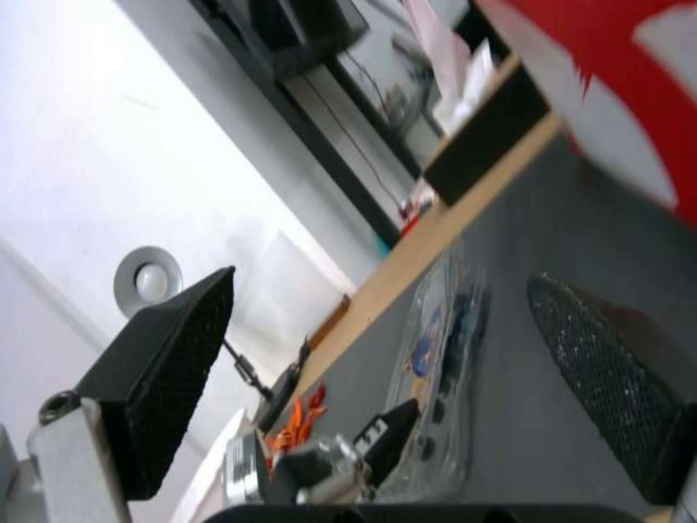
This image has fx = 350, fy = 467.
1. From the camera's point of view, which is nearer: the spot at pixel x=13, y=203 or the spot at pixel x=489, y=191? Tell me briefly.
The spot at pixel x=489, y=191, by the look of it.
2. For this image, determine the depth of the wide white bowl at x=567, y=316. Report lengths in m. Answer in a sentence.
I can't tell, because I don't see any wide white bowl.
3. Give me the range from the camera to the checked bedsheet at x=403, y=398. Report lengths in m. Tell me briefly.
I can't see the checked bedsheet here.
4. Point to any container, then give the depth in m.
x=436, y=356, 0.359 m
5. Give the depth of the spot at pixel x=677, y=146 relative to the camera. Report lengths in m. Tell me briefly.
I'd say 0.159 m.
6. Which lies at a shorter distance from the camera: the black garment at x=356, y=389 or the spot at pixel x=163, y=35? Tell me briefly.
There isn't a black garment in this view.
